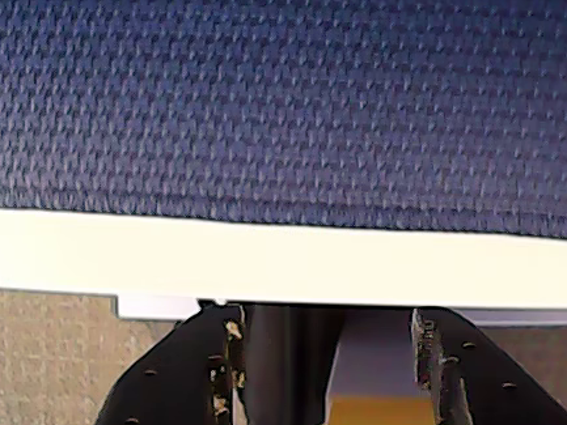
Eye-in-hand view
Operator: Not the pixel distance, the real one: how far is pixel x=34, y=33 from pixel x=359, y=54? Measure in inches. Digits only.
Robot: 4.1
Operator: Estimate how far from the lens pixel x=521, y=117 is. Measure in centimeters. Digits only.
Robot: 26.2
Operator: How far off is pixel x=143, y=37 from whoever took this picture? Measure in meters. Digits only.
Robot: 0.269
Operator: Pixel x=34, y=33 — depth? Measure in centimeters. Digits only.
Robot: 27.0
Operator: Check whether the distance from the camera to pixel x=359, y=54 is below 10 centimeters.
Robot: Nope.
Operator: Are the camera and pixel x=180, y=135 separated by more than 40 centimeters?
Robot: Nope.
